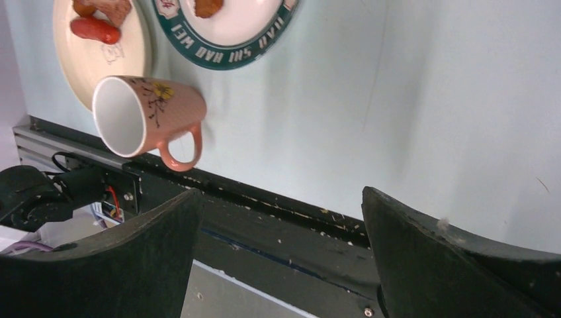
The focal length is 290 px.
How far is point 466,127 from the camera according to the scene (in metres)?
0.24

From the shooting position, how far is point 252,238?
14.89 inches

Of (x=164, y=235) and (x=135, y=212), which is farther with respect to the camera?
(x=135, y=212)

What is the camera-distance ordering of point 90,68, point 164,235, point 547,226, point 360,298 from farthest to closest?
1. point 90,68
2. point 360,298
3. point 547,226
4. point 164,235

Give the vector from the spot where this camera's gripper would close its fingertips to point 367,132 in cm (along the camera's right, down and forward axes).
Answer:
(8.3, -4.4, 12.8)

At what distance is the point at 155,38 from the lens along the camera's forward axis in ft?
1.21

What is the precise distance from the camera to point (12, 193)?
37.6 centimetres

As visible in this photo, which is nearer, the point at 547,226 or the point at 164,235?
the point at 164,235

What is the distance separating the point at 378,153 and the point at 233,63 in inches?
6.96

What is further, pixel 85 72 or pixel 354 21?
pixel 85 72

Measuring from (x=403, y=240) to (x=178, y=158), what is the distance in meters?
0.37

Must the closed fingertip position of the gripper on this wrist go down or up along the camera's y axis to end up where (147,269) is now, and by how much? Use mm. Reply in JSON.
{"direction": "down", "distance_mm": 18}

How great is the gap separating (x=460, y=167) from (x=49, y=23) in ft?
2.09

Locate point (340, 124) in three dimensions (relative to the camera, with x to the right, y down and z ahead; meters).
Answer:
(0.058, -0.036, 0.288)

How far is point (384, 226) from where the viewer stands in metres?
0.12

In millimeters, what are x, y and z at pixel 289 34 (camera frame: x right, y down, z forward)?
(7, -128, 288)

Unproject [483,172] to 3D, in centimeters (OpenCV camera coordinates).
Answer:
(17.1, 1.1, 24.1)

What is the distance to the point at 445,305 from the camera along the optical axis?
0.07 m

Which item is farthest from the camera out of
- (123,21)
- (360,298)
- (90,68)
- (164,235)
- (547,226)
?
(90,68)

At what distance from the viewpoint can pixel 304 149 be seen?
31.3cm

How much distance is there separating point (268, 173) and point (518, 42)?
25.6 cm

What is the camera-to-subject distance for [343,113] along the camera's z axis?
0.28m

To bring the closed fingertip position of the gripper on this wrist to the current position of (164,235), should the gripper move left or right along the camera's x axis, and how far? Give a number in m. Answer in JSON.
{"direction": "left", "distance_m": 0.042}

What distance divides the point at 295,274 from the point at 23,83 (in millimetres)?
645

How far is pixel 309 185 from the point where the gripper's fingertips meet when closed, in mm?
176

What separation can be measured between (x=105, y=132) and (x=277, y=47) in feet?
0.68

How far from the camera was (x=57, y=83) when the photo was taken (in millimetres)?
509
